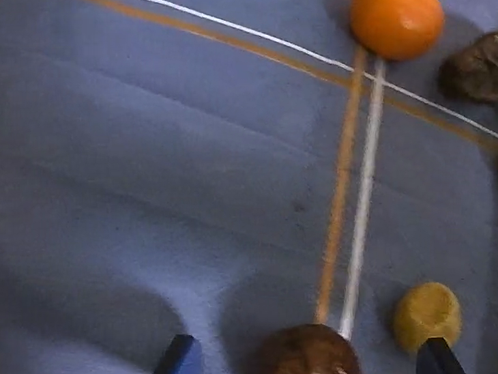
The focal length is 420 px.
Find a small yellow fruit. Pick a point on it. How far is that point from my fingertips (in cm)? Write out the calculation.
Where the fingertips would meet: pixel (305, 340), depth ≈ 13.1 cm
Small yellow fruit: pixel (427, 312), depth ≈ 13.6 cm
Forward = object depth - fingertip depth = 13.6 - 13.1 = 0.5 cm
Right of the fingertips ≈ 4.1 cm
Down from the fingertips ≈ -0.7 cm
Distance = √(forward² + right² + down²) = √(0.5² + 4.1² + (-0.7)²) = 4.2 cm
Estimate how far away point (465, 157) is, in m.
0.169
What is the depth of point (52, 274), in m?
0.115
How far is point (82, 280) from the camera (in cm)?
11.7
